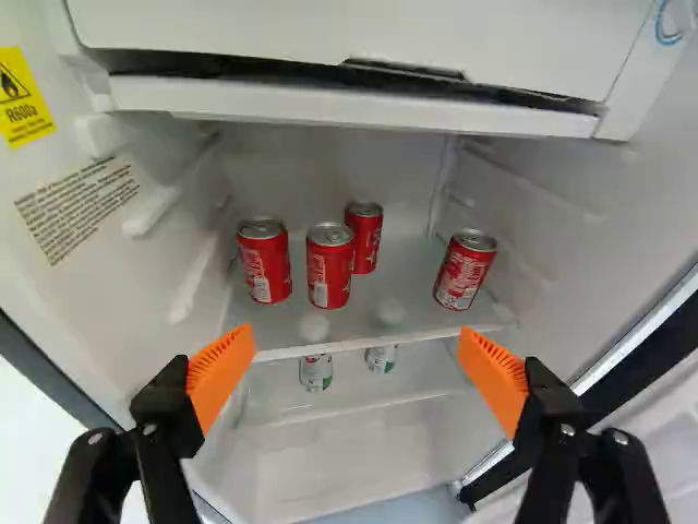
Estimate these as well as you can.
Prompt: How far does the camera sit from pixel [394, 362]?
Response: 46.2 centimeters

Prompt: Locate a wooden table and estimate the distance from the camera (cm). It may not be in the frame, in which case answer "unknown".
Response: unknown

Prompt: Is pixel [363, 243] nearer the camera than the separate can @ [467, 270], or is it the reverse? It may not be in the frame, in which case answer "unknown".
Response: The separate can @ [467, 270]

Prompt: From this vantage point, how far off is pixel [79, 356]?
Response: 12.7 centimeters

